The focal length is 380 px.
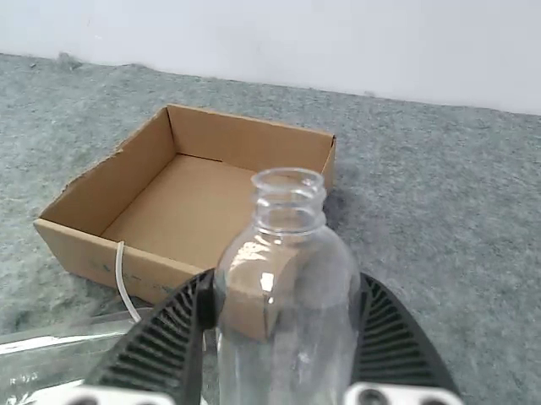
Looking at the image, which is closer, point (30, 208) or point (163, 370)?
point (163, 370)

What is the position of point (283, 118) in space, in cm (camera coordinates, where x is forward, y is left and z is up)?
(40.8, -0.5, 9.1)

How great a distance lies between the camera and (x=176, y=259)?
0.274 m

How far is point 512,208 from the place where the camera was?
0.306m

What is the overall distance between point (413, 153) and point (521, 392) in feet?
0.705

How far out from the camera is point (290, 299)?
105 millimetres

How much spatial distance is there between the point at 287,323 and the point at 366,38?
372 millimetres

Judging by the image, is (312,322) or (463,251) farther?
(463,251)

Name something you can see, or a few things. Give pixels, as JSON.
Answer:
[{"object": "clear bottle", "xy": [287, 278]}]

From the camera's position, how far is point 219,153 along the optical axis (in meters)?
0.344

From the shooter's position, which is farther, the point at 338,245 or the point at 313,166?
the point at 313,166

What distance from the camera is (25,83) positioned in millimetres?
474

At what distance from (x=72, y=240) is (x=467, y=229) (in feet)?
0.900

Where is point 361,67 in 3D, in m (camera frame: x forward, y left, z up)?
(0.423, -0.091, 0.151)

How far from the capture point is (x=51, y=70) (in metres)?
0.496

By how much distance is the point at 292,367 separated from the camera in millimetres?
110

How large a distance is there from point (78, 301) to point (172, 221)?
0.279 ft

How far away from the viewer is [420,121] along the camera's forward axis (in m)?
0.400
